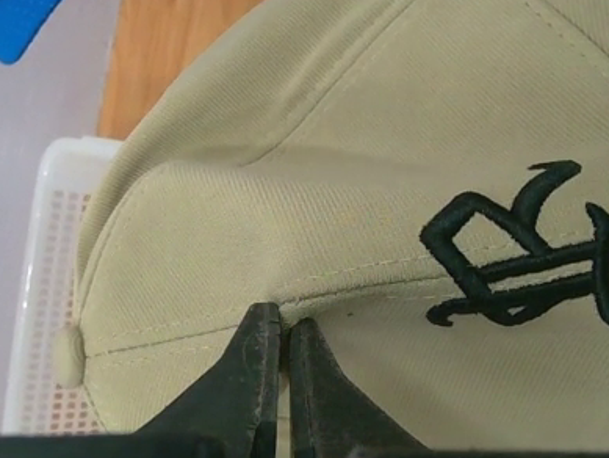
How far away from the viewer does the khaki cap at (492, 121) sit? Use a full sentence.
The khaki cap at (492, 121) is at a depth of 15.9 centimeters.
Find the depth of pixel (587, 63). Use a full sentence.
The distance between the lens and pixel (587, 63) is 15.8 centimeters.
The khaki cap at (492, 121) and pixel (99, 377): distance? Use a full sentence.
The khaki cap at (492, 121) and pixel (99, 377) sit about 11.5 centimeters from each other.
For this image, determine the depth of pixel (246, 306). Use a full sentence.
Pixel (246, 306) sits 15.0 centimeters from the camera.
